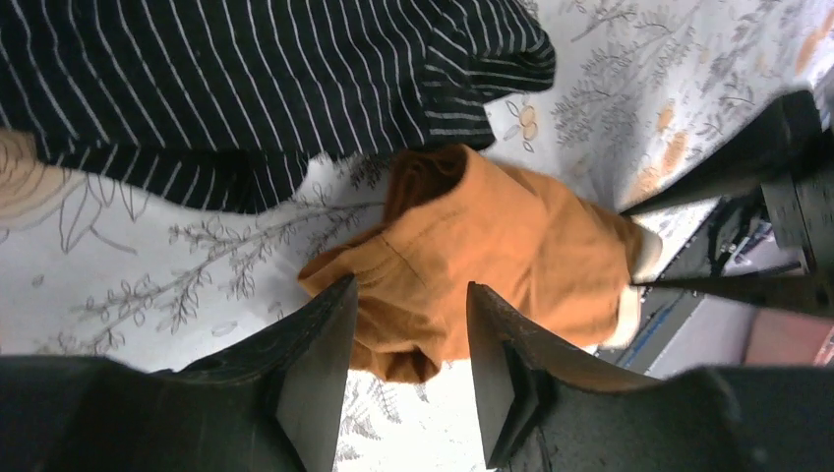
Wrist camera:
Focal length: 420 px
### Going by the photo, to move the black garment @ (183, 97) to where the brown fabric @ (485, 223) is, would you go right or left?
right

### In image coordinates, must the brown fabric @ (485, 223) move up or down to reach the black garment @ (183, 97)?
up

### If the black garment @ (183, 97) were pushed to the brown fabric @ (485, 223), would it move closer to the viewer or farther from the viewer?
farther

